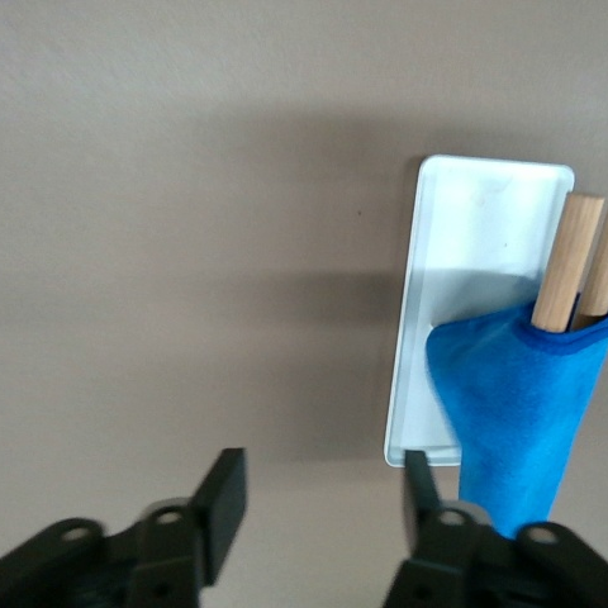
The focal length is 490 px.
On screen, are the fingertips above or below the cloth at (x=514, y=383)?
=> Below
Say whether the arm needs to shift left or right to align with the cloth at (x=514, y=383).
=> right
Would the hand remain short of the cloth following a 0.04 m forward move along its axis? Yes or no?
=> Yes
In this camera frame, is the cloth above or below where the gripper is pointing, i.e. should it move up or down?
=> up
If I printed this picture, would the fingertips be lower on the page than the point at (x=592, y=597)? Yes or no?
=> No
